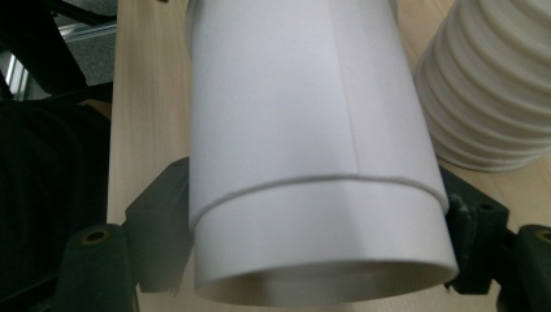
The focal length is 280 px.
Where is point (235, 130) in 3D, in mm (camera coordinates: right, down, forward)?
(-8, -5, 58)

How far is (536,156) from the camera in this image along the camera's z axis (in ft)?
0.50

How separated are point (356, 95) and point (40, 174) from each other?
0.24m

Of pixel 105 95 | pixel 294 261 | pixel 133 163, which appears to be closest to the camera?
pixel 294 261

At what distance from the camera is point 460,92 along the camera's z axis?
0.447 feet

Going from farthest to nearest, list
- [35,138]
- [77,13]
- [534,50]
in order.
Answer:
[77,13] → [35,138] → [534,50]

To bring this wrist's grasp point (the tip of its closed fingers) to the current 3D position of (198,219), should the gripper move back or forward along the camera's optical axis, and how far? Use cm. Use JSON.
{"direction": "back", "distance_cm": 5.2}

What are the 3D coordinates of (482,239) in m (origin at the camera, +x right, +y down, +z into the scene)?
(0.047, 0.019, 0.063)

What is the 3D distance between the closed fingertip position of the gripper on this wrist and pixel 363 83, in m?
0.06

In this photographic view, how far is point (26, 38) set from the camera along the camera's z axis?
0.33 m

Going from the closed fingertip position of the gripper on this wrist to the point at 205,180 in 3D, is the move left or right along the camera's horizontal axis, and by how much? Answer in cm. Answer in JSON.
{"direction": "left", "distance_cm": 2.3}

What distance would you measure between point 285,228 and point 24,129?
26.7 centimetres

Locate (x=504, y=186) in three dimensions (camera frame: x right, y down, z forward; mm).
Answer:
(136, 18, 165)

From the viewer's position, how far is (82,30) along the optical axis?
3.416ft

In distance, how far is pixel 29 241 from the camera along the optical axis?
17.8 centimetres

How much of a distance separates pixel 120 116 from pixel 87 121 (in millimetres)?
92

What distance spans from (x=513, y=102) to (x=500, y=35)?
1.14 inches

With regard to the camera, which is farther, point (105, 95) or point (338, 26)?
point (105, 95)

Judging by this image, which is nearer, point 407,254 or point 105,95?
point 407,254

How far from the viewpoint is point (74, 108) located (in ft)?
0.93

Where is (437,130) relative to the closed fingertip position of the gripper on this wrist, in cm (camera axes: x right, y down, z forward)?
(8.4, -2.3, 4.8)

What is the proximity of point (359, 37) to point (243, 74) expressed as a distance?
0.03 meters

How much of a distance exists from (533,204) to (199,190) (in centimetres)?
19.3

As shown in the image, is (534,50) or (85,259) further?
(534,50)

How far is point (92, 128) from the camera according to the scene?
0.849ft

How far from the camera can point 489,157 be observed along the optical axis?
15.6 cm

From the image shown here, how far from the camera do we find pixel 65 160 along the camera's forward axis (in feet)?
0.72
